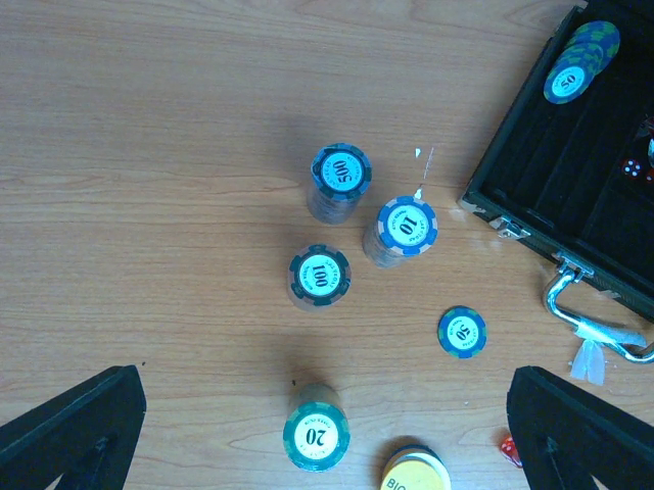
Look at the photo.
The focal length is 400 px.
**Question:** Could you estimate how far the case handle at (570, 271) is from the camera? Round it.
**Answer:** approximately 12 inches

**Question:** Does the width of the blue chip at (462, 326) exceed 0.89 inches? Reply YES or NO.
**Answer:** YES

